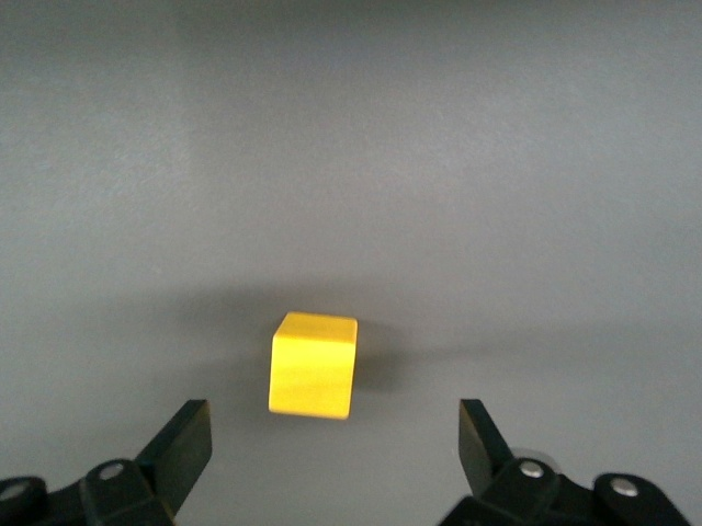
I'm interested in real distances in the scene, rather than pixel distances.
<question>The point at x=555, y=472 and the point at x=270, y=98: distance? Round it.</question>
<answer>approx 25 cm</answer>
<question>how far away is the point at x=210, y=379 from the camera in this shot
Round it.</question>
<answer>30 cm, roughly.</answer>
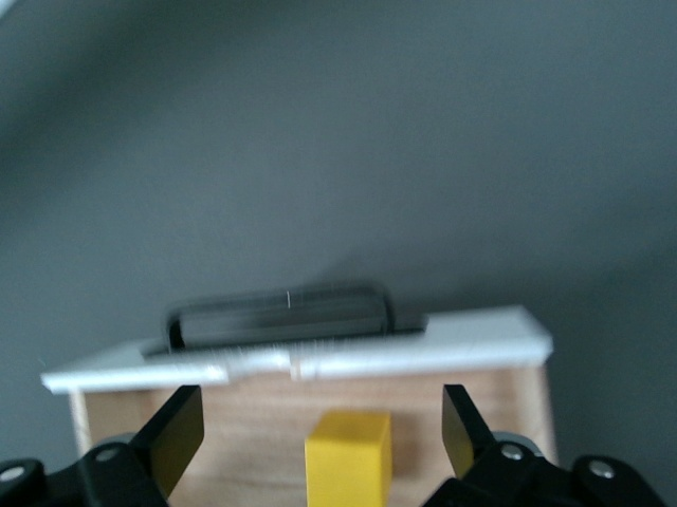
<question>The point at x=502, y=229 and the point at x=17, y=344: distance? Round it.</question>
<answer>approx 56 cm</answer>
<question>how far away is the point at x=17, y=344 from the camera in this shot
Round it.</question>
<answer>48 cm, roughly.</answer>
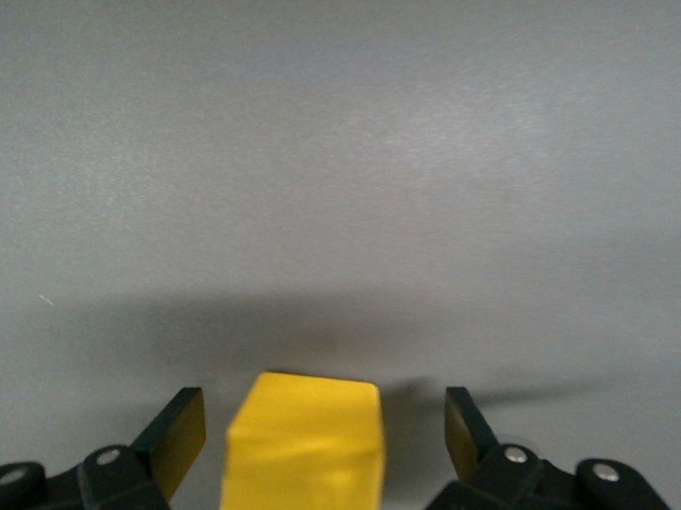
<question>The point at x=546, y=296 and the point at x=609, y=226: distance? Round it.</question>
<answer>approx 4 cm</answer>
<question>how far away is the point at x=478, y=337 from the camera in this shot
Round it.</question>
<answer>17 cm, roughly.</answer>
